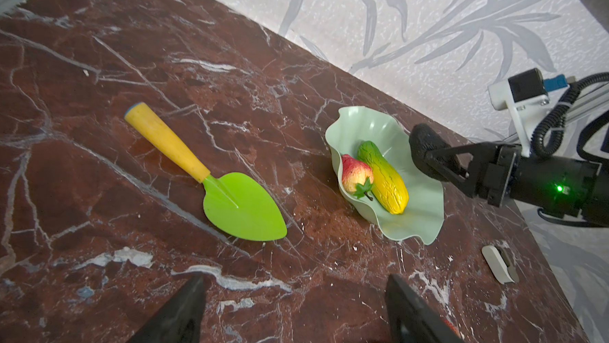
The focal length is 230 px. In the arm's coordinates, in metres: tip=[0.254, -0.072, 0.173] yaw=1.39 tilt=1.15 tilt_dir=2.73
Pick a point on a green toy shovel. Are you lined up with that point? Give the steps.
Green toy shovel: at (240, 207)
Where the gripper would land if it went straight down: (208, 318)
Gap right in the picture ≈ 0.014 m
Gap up in the picture ≈ 0.105 m
Picture right, in the arm's axes = (cos(yaw), sin(yaw)) = (cos(1.39), sin(1.39)) = (0.180, 0.984)
Picture up, in the arm's axes = (-sin(yaw), cos(yaw)) = (-0.984, 0.180)
Move = gap right × picture right + gap up × picture up = 0.014 × (0.180, 0.984) + 0.105 × (-0.984, 0.180) = (-0.101, 0.033) m
Goal = tip + move = (0.254, -0.072) + (-0.101, 0.033) = (0.153, -0.039) m
Distance to move = √((-0.101)² + 0.033²) = 0.106 m
Lined up (within 0.02 m)? 0.106 ≥ 0.02, so no
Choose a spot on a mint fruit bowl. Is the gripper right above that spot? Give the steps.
Mint fruit bowl: at (363, 124)
Where the gripper would land if it went straight down: (208, 318)
Gap right in the picture ≈ 0.208 m
Gap up in the picture ≈ 0.277 m
Picture right, in the arm's axes = (cos(yaw), sin(yaw)) = (cos(1.39), sin(1.39)) = (0.180, 0.984)
Picture up, in the arm's axes = (-sin(yaw), cos(yaw)) = (-0.984, 0.180)
Move = gap right × picture right + gap up × picture up = 0.208 × (0.180, 0.984) + 0.277 × (-0.984, 0.180) = (-0.235, 0.255) m
Goal = tip + move = (0.254, -0.072) + (-0.235, 0.255) = (0.019, 0.183) m
Distance to move = √((-0.235)² + 0.255²) = 0.347 m
Lined up (within 0.02 m)? 0.347 ≥ 0.02, so no
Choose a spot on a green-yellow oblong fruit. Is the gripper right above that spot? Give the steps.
Green-yellow oblong fruit: at (390, 193)
Where the gripper would land if it went straight down: (208, 318)
Gap right in the picture ≈ 0.244 m
Gap up in the picture ≈ 0.160 m
Picture right, in the arm's axes = (cos(yaw), sin(yaw)) = (cos(1.39), sin(1.39)) = (0.180, 0.984)
Picture up, in the arm's axes = (-sin(yaw), cos(yaw)) = (-0.984, 0.180)
Move = gap right × picture right + gap up × picture up = 0.244 × (0.180, 0.984) + 0.160 × (-0.984, 0.180) = (-0.114, 0.269) m
Goal = tip + move = (0.254, -0.072) + (-0.114, 0.269) = (0.140, 0.197) m
Distance to move = √((-0.114)² + 0.269²) = 0.292 m
Lined up (within 0.02 m)? 0.292 ≥ 0.02, so no
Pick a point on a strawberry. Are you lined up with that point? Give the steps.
Strawberry: at (356, 171)
Where the gripper would land if it went straight down: (208, 318)
Gap right in the picture ≈ 0.170 m
Gap up in the picture ≈ 0.172 m
Picture right, in the arm's axes = (cos(yaw), sin(yaw)) = (cos(1.39), sin(1.39)) = (0.180, 0.984)
Picture up, in the arm's axes = (-sin(yaw), cos(yaw)) = (-0.984, 0.180)
Move = gap right × picture right + gap up × picture up = 0.170 × (0.180, 0.984) + 0.172 × (-0.984, 0.180) = (-0.139, 0.198) m
Goal = tip + move = (0.254, -0.072) + (-0.139, 0.198) = (0.115, 0.126) m
Distance to move = √((-0.139)² + 0.198²) = 0.242 m
Lined up (within 0.02 m)? 0.242 ≥ 0.02, so no
